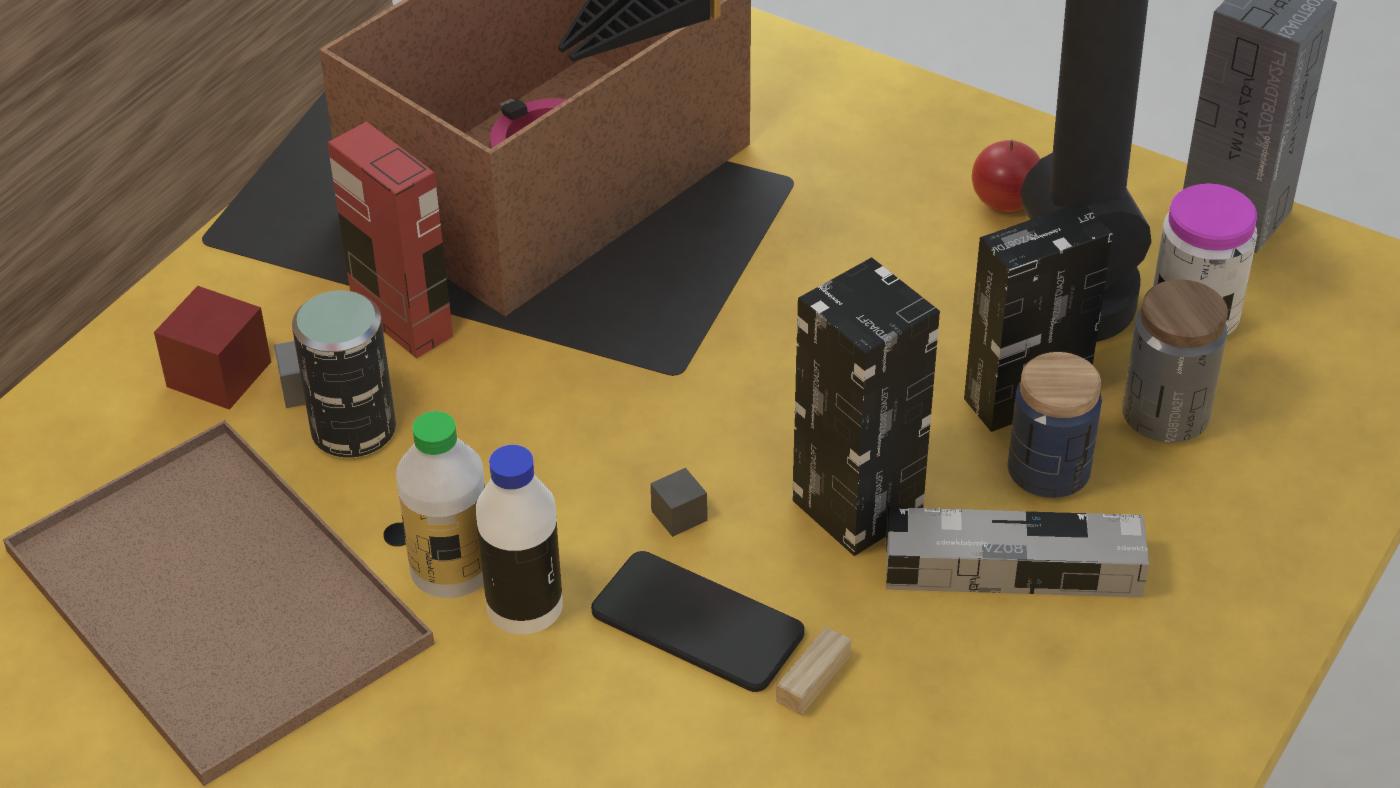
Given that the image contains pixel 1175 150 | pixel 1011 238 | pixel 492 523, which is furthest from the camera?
pixel 1175 150

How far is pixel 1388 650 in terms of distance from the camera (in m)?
2.525

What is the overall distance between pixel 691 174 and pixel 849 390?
456mm

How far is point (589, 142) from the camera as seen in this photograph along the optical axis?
1.916m

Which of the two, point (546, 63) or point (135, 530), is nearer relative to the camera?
point (135, 530)

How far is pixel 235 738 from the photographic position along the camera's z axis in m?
1.641

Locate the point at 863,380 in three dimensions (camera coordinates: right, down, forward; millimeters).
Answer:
(112, -9, 1630)

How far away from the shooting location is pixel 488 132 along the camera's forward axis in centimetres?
211.1

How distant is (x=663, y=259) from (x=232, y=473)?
40.9 centimetres

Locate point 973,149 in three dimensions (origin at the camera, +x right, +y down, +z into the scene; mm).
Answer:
(241, -215, 2094)

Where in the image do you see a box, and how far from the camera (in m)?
(862, 402), 1.644 m

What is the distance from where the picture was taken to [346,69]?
190.9 cm

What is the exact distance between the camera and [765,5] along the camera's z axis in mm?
3360

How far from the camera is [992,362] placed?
5.918 ft

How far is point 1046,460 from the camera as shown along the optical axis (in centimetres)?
176.3

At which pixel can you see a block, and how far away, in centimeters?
[678,501], 175.7 centimeters

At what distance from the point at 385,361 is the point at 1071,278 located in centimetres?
51.8

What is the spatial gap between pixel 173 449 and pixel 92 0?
52.4 centimetres

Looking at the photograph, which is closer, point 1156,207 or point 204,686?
point 204,686
